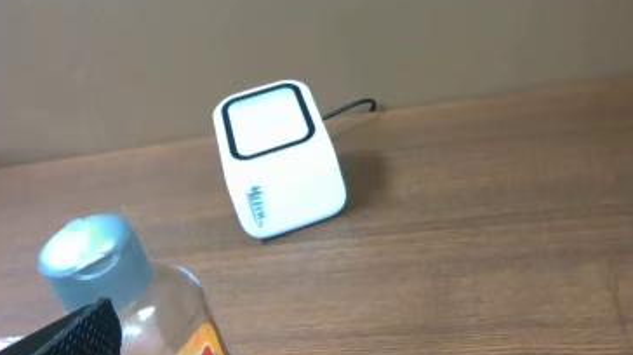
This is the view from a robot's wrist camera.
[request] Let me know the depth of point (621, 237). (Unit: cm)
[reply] 36.2 centimeters
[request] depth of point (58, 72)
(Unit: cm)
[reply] 70.4 centimeters
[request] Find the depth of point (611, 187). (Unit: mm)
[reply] 410 millimeters
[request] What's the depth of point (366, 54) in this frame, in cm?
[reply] 61.1 centimeters
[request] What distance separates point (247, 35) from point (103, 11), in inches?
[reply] 6.5 inches
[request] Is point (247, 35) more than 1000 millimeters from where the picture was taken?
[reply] no
